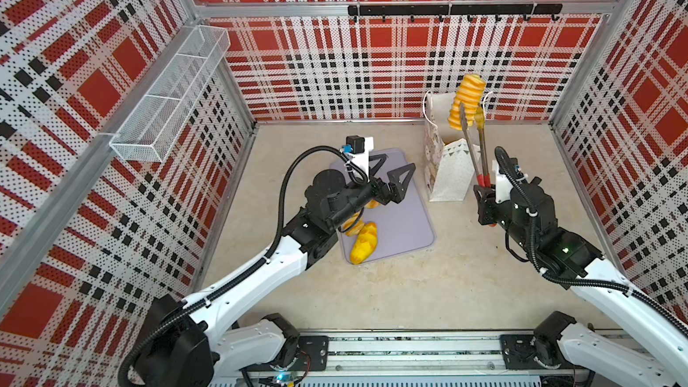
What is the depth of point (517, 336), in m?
0.765
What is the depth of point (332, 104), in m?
1.233
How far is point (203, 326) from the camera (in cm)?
41.1
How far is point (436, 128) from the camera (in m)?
0.849
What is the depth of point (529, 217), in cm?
53.7
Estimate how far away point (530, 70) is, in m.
1.108
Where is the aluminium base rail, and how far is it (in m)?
(364, 370), 0.741 m
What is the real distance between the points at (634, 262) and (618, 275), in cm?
51.9
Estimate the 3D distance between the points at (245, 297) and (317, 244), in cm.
13.5
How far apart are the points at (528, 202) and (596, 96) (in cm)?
72.3
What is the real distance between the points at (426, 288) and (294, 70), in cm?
81.2
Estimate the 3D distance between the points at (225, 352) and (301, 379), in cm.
30.7
